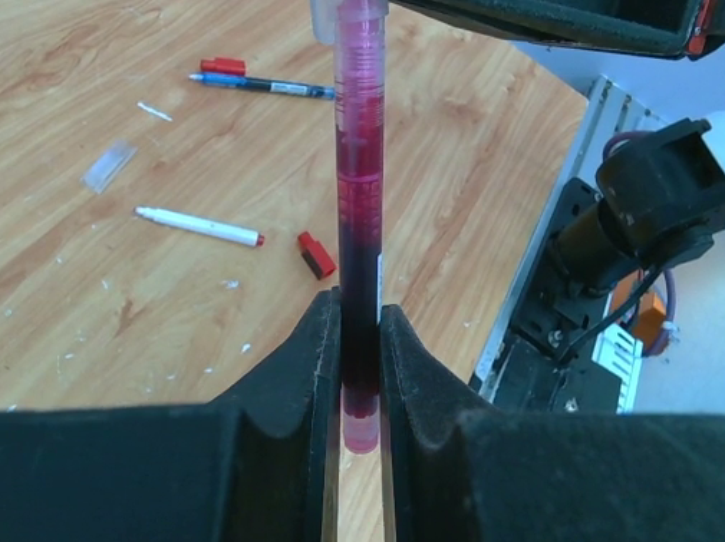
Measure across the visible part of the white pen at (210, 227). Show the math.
True size ≈ 8.3 cm
Edges: (135, 209), (263, 241)
Size in the image = √((263 - 135)² + (241 - 209)²) = 132 px
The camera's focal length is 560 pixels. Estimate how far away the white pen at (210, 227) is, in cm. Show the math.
Distance = focal length · true size / size in the image = 560 · 8.3 / 132 = 35.2 cm
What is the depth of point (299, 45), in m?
0.50
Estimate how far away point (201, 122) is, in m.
0.41
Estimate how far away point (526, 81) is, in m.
0.61
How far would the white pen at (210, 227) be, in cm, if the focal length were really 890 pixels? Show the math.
Distance = focal length · true size / size in the image = 890 · 8.3 / 132 = 56.0 cm
